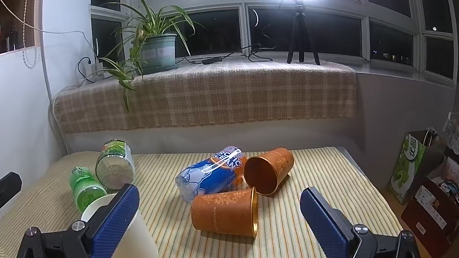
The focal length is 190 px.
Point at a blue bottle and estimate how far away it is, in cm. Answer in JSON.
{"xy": [210, 177], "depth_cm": 29.9}
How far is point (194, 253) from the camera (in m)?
0.224
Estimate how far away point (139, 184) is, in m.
0.367
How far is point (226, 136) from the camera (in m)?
0.488
